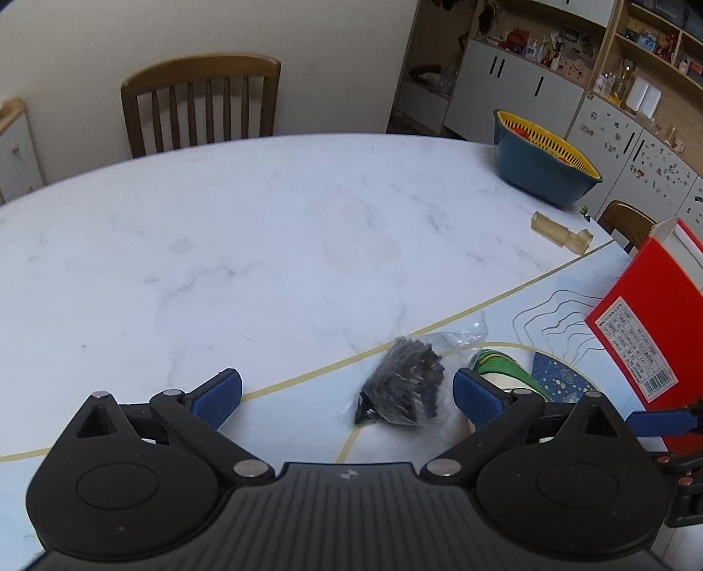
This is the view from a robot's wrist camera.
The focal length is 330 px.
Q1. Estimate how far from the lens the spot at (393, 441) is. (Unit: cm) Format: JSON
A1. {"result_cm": 16.1}

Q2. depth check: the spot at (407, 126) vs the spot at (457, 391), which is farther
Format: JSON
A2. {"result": "spot at (407, 126)"}

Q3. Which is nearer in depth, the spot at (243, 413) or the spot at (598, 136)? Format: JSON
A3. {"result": "spot at (243, 413)"}

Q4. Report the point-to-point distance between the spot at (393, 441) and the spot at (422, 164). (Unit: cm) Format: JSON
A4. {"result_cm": 33.7}

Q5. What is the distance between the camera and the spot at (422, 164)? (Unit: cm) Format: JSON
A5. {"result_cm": 38.6}

